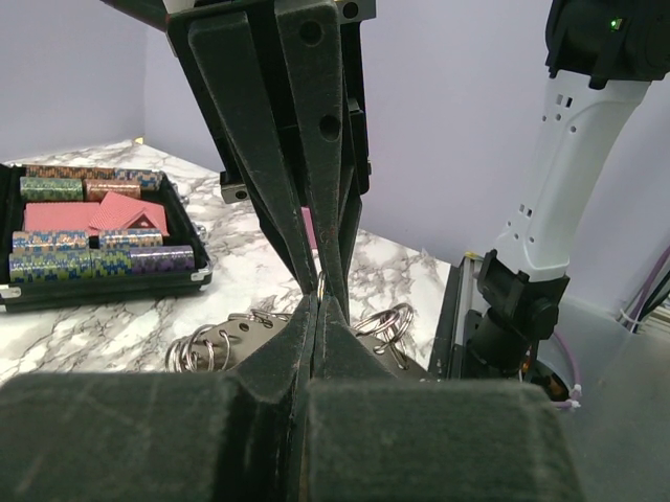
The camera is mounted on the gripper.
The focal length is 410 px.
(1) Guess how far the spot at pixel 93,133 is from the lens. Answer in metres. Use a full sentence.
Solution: From the lens, the spot at pixel 93,133 is about 0.785 m away.
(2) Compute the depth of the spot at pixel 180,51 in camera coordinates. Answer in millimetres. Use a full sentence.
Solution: In this image, the depth of the spot at pixel 180,51 is roughly 147 mm.
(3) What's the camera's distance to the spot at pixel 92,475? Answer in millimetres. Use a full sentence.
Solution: The estimated depth of the spot at pixel 92,475 from the camera is 29 mm.
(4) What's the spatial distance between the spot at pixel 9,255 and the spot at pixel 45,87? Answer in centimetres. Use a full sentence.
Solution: The 3D distance between the spot at pixel 9,255 and the spot at pixel 45,87 comes to 42.4 cm.
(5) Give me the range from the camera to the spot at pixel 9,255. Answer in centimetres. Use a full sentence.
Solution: The z-distance from the camera to the spot at pixel 9,255 is 38.6 cm.
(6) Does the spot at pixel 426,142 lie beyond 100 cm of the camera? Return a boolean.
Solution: False
